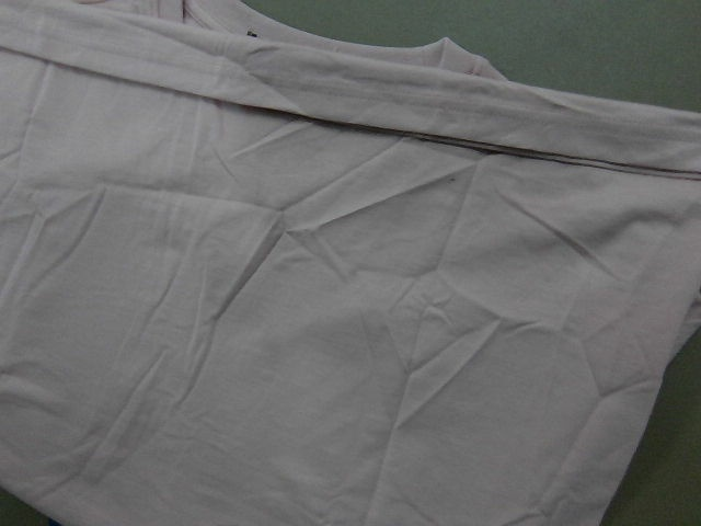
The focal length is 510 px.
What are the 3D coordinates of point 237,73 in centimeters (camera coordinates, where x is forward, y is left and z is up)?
(28.8, 6.5, 10.6)

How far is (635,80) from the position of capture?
0.24m

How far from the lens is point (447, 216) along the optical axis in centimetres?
26.1

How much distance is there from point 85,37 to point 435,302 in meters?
0.27

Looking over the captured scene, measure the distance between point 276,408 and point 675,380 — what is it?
0.20 m

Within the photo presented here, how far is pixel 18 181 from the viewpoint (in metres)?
0.33

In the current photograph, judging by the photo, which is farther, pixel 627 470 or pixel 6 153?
pixel 6 153

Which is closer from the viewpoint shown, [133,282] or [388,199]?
[388,199]

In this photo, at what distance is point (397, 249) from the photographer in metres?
0.27

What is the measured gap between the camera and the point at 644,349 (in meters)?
0.24

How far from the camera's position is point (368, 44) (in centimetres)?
27.1

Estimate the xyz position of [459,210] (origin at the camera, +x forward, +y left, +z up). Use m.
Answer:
(0.260, -0.055, 0.026)

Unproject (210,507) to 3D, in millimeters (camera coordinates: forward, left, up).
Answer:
(296, 83, -144)

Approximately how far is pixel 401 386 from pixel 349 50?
18.2cm

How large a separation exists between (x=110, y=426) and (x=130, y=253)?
0.11 metres

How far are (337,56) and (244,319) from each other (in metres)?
0.15

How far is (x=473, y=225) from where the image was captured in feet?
0.85

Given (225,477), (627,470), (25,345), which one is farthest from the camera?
(25,345)

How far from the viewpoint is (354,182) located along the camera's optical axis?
0.27 m

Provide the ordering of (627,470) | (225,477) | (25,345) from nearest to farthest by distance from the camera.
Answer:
(627,470) < (225,477) < (25,345)

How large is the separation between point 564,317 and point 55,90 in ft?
1.08

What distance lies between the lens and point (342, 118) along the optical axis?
0.28 metres

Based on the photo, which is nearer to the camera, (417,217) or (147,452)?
(417,217)
